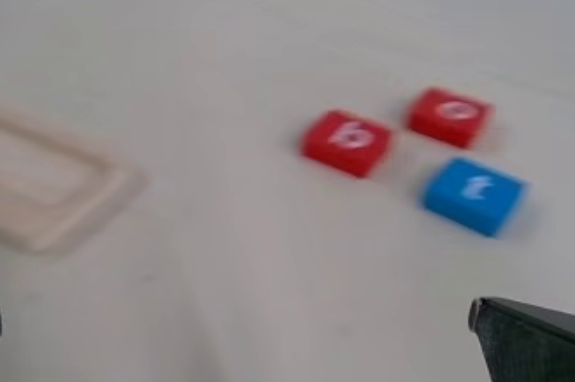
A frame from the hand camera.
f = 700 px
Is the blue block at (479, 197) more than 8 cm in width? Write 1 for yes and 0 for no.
0

